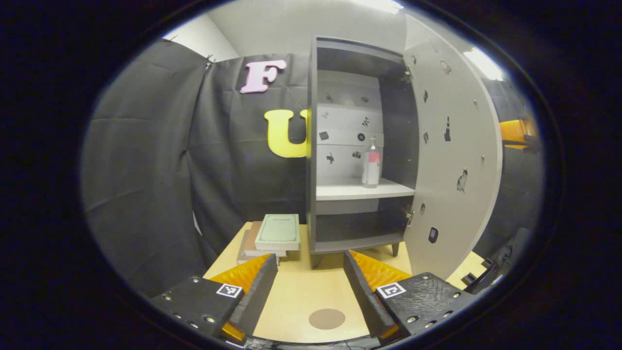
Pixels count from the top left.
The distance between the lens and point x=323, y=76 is 62.8 cm.
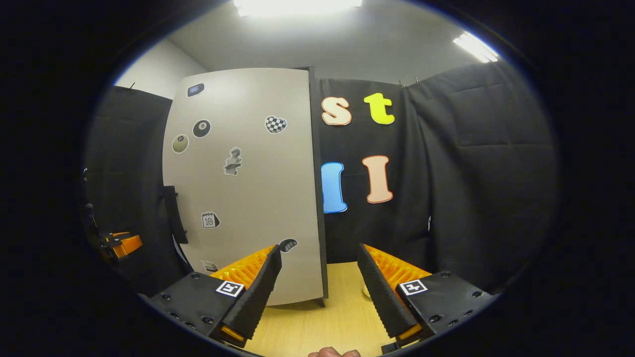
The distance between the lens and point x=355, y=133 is 88.4 cm.
